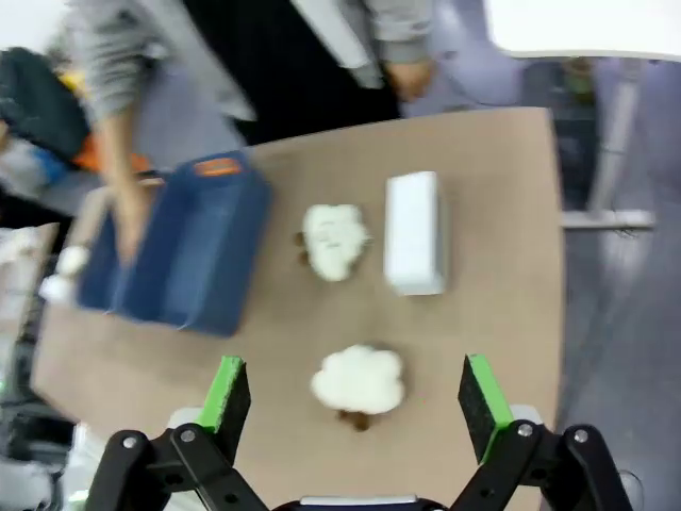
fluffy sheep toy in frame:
yes
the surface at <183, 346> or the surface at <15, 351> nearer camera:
the surface at <183, 346>
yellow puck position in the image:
yellow puck not found
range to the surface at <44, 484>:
60.7 cm
